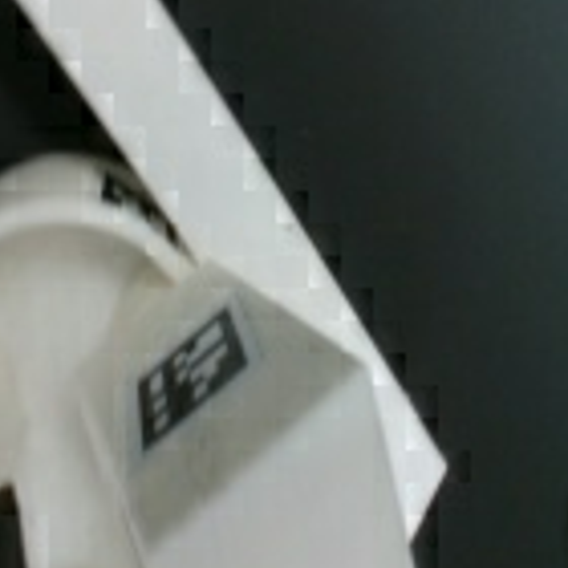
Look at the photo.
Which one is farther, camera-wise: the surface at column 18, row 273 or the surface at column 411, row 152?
surface at column 411, row 152

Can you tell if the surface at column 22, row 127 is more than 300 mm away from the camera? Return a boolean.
False

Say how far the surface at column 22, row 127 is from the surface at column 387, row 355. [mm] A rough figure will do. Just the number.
111

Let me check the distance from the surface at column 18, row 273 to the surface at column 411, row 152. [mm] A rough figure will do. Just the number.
110

